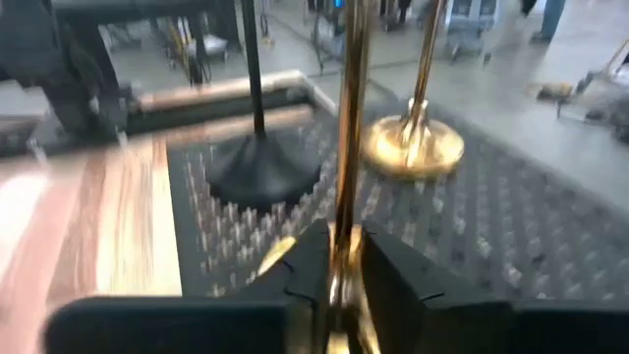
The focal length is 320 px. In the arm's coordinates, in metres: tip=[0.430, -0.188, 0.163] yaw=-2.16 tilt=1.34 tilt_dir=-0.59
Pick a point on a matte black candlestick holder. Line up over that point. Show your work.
Matte black candlestick holder: pixel (262, 170)
Going straight down, the gripper lands at: (341, 293)
Offset right in the picture: about -0.038 m
Offset up in the picture: about 0.065 m
Picture right, in the arm's axes = (cos(yaw), sin(yaw)) = (cos(-2.16), sin(-2.16)) = (-0.556, -0.831)
Picture up, in the arm's axes = (-sin(yaw), cos(yaw)) = (0.831, -0.556)
Move = offset right * picture right + offset up * picture up = -0.038 * (-0.556, -0.831) + 0.065 * (0.831, -0.556) = (0.075, -0.005) m
Goal = tip + move = (0.430, -0.188) + (0.075, -0.005) = (0.505, -0.193) m
Distance to move = sqrt(0.075^2 + (-0.005)^2) = 0.075 m
Lined up before the move (within 0.02 m)? 0.075 >= 0.02, so no
